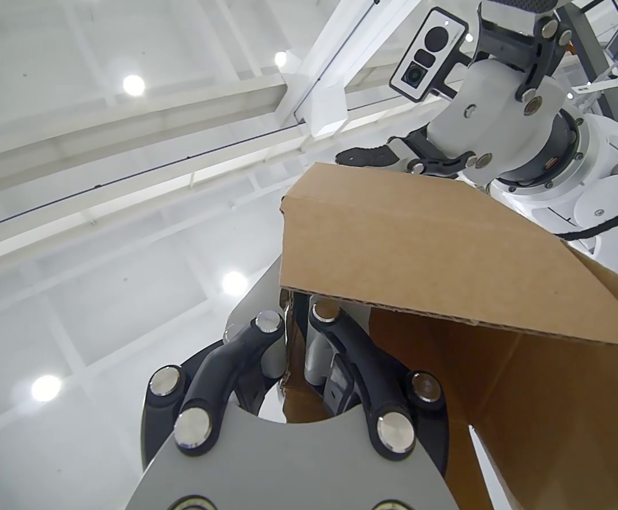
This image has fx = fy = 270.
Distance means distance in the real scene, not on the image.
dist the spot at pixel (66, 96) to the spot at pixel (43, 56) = 0.5 m.
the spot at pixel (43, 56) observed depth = 2.6 m.
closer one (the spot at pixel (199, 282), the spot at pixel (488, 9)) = The spot at pixel (488, 9).
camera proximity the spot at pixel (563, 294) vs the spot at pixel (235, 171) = The spot at pixel (563, 294).
